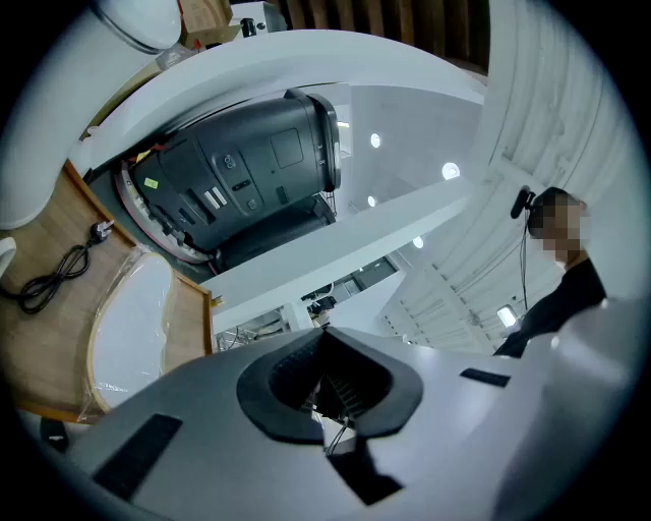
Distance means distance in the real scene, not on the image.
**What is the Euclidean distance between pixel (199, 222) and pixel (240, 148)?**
I'd say 387 millimeters.

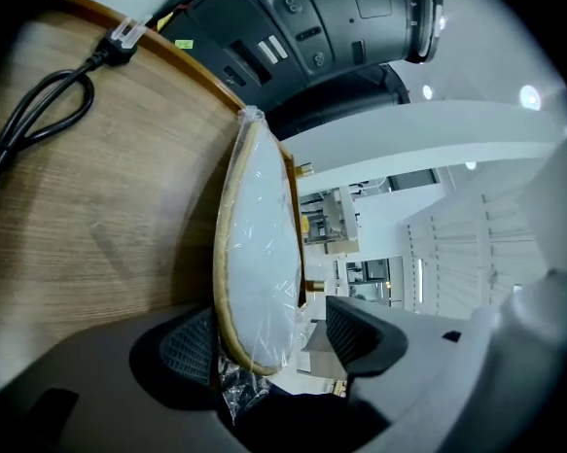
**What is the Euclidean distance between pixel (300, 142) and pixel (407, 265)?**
I'd say 4334 millimeters.

